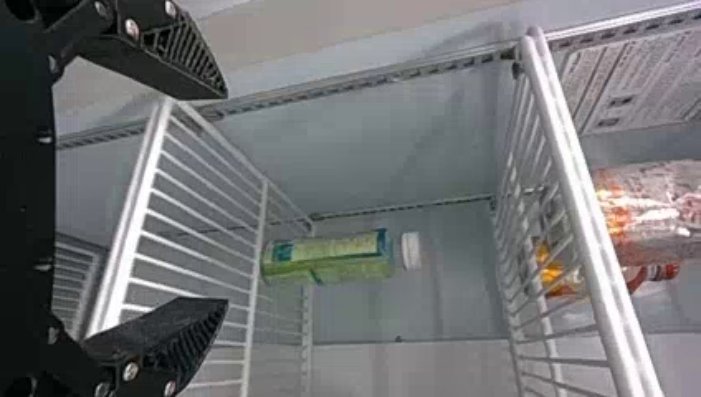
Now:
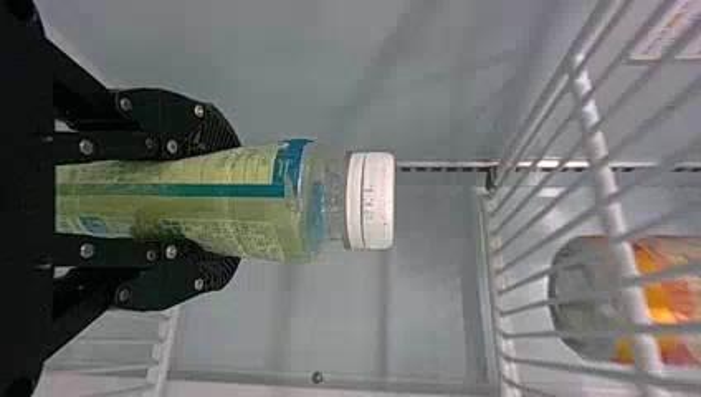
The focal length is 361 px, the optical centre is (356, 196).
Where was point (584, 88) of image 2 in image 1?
[511, 167]
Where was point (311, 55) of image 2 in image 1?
[376, 162]
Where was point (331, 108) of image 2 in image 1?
[388, 180]
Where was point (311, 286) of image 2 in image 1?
[388, 284]
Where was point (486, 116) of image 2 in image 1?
[477, 173]
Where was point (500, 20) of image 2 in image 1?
[466, 138]
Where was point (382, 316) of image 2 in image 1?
[435, 298]
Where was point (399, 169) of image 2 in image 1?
[433, 205]
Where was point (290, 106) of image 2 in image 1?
[365, 183]
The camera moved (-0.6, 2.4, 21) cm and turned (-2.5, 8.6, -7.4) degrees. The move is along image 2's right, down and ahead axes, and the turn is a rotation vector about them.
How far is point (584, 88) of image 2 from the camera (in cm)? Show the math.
Same point in image 1: (511, 167)
Lens distortion: small
Corrected for the turn = (511, 167) rotated by (2.5, -8.6, 7.4) degrees = (454, 169)
Parallax in x = 454 - 584 = -130 px
Pixels from centre = 454 - 356 = 98 px
Depth = (focal length * move right - pixels from centre * move ahead) / parallax = (361 * (-0.6) - 98 * 21) / (-130) = (-216.6 - 2058) / (-130) = -2274.6 / (-130) = 17.5 cm
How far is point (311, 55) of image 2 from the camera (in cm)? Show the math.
Same point in image 1: (376, 162)
Lens distortion: small
Corrected for the turn = (376, 162) rotated by (2.5, -8.6, 7.4) degrees = (327, 145)
Parallax in y = 145 - 55 = 90 px
Pixels from centre = 145 - 196 = -51 px
Depth = (focal length * move down - pixels from centre * move ahead) / parallax = (361 * 2.4 - (-51) * 21) / 90 = (866.4 - (-1071)) / 90 = 1937.4 / 90 = 21.5 cm
